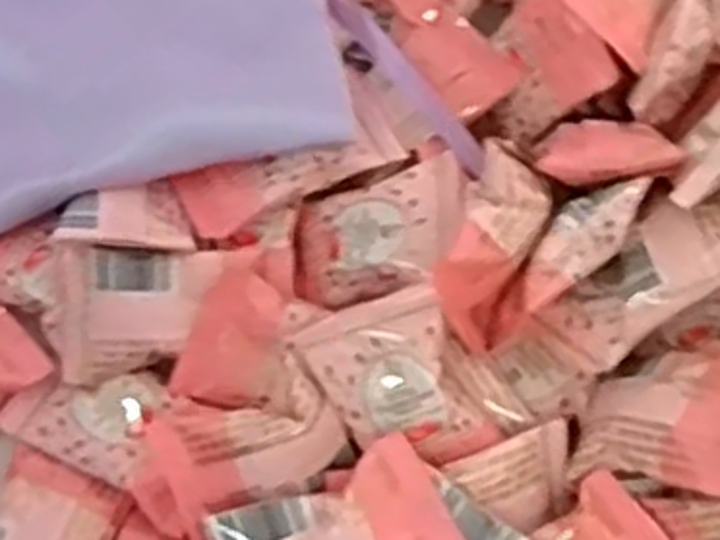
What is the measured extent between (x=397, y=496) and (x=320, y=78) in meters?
0.127

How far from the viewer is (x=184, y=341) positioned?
362 millimetres

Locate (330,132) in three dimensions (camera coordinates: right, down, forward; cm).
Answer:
(-0.9, -4.2, 37.0)

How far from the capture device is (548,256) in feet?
1.132

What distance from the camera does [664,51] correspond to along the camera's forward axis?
0.351m

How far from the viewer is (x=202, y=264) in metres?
0.363

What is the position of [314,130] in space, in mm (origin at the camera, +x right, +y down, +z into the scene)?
(-14, -42, 369)

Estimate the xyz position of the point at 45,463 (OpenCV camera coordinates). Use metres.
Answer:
(-0.093, 0.057, 0.362)

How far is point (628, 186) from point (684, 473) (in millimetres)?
80

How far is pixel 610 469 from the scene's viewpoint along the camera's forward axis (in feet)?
1.142

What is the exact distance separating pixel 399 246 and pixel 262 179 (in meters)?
0.047

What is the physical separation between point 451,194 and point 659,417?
84 mm

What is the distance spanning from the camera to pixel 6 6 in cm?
40.0

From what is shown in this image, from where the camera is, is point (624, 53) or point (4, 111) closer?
point (624, 53)

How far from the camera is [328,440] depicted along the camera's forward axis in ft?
1.126

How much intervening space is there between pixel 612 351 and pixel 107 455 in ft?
0.480

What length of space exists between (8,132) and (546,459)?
0.631 feet

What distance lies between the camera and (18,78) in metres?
0.392

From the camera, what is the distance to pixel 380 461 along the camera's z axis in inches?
13.37
